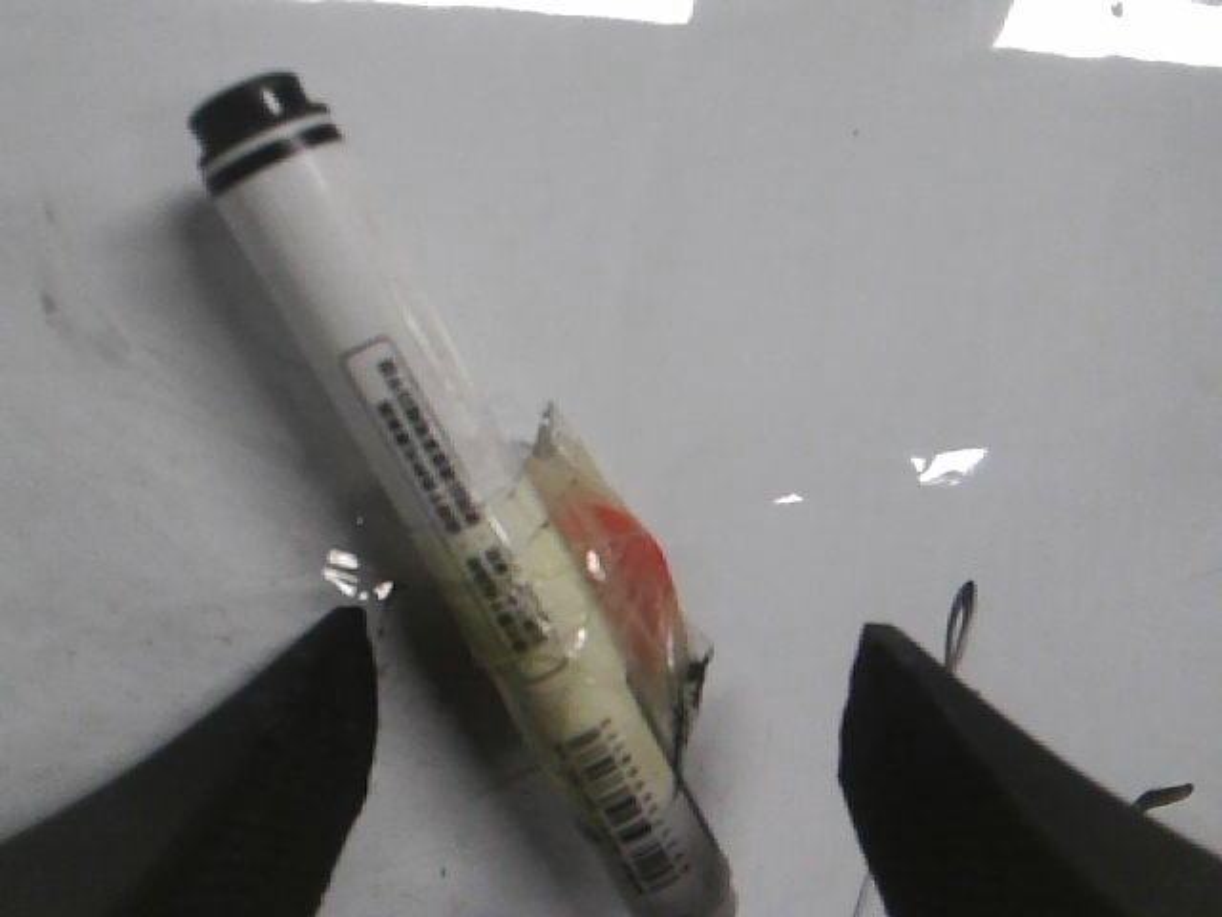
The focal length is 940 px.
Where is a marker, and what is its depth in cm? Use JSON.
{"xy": [281, 180], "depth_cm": 9.4}
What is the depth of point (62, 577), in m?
0.104
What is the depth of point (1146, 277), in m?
0.170
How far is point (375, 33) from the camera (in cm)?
11.3
